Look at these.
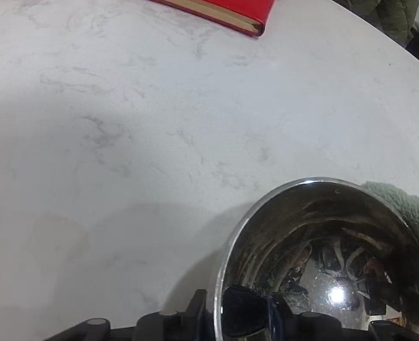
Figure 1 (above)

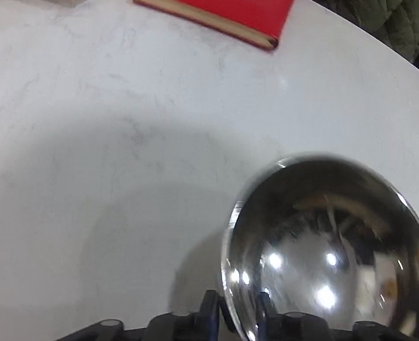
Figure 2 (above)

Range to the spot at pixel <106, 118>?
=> approximately 23.8 centimeters
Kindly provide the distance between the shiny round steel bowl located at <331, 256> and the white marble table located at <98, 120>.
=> approximately 18.5 centimeters
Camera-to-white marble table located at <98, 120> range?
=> approximately 23.5 centimeters
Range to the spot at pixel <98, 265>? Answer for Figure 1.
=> approximately 15.9 centimeters
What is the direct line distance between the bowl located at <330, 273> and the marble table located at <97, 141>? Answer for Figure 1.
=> approximately 15.8 centimeters
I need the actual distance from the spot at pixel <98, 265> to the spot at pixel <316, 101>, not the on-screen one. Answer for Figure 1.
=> approximately 23.0 centimeters
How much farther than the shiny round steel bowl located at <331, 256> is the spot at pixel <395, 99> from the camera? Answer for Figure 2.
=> approximately 21.7 centimeters
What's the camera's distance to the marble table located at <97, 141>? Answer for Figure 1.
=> approximately 19.9 centimeters
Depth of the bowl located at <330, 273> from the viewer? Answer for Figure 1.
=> approximately 15.9 centimeters
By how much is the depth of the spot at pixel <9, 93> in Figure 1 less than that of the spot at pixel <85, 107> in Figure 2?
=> 3.9 centimeters
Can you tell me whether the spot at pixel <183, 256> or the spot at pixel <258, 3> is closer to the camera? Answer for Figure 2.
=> the spot at pixel <183, 256>
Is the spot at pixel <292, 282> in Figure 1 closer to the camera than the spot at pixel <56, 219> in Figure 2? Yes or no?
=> yes
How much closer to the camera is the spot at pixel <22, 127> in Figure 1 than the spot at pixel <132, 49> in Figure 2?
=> 10.3 centimeters
